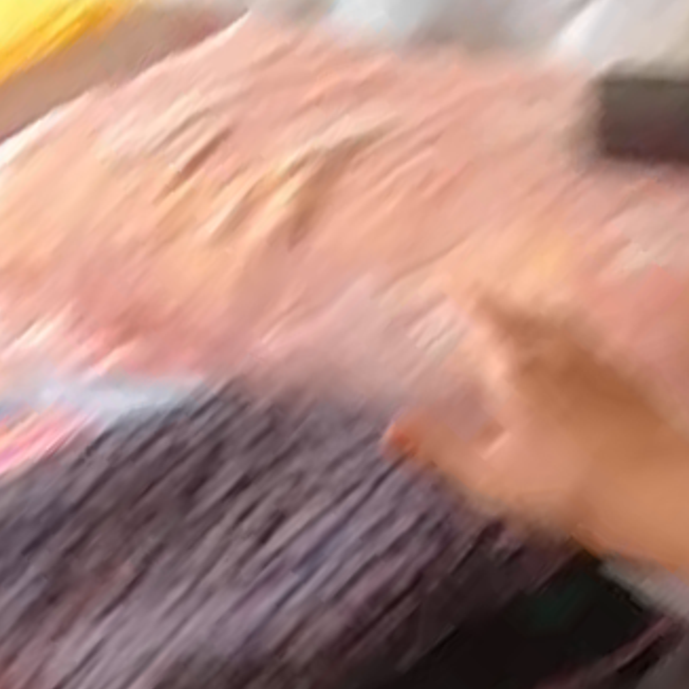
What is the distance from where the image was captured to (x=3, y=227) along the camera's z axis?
1.04 m

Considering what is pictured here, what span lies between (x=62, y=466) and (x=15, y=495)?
0.03 metres

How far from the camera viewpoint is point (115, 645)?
51.5 cm

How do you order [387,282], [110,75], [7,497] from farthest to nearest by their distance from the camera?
[110,75] > [387,282] > [7,497]

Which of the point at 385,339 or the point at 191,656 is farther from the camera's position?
the point at 385,339

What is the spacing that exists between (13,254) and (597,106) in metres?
0.44

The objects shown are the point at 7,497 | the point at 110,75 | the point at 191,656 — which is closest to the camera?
the point at 191,656

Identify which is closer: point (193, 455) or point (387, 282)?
point (193, 455)

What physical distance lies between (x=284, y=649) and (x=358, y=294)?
37.7 centimetres

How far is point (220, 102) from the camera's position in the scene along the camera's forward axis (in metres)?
1.09

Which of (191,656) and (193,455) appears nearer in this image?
(191,656)

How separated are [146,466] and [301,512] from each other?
0.260ft

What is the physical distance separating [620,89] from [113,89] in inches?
16.92

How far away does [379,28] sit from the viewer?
48.40 inches

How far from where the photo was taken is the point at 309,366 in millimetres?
892

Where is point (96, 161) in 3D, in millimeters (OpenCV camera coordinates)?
(-186, -135, 1057)

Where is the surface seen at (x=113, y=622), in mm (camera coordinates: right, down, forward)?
(-91, 109, 529)

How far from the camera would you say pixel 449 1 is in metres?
1.19

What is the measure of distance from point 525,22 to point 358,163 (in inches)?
14.23

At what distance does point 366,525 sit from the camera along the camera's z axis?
0.56 m

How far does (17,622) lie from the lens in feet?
1.75

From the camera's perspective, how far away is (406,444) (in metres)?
0.54

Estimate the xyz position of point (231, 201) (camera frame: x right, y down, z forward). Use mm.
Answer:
(-76, -94, 937)
